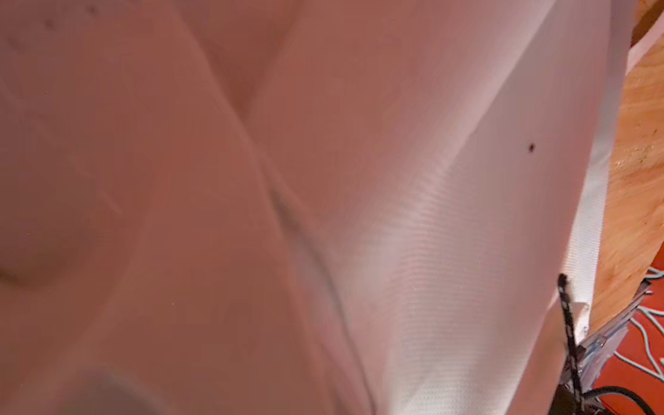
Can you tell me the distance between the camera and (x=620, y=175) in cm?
33.0

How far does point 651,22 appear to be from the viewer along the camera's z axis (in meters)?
0.25

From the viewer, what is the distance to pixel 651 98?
0.29 metres

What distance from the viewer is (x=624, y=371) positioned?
688 mm

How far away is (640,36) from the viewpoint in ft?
0.80
